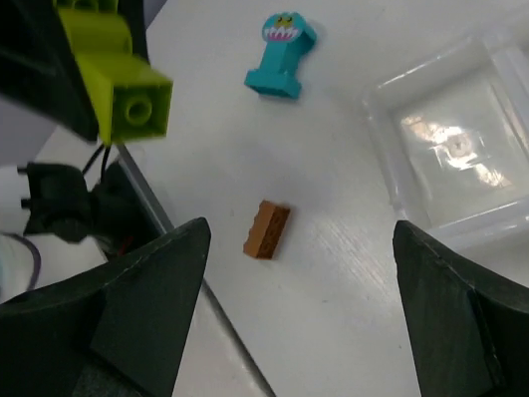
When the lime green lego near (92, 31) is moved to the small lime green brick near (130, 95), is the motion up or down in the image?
down
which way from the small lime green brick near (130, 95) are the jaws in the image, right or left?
right
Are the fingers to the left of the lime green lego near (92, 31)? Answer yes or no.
no
